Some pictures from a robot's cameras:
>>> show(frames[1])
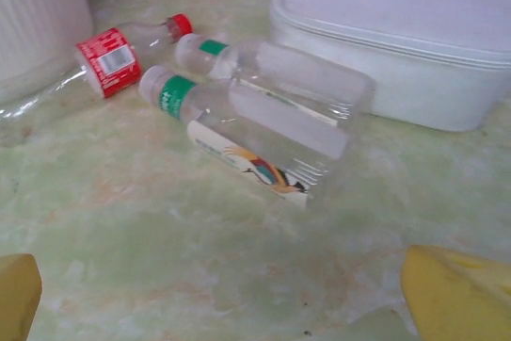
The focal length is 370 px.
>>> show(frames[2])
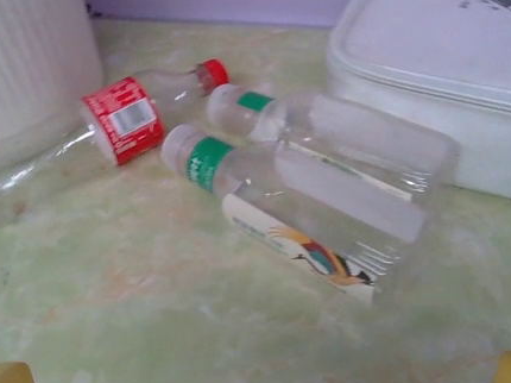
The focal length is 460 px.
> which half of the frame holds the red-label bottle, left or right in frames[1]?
left
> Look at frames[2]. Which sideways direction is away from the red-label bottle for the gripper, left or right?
right
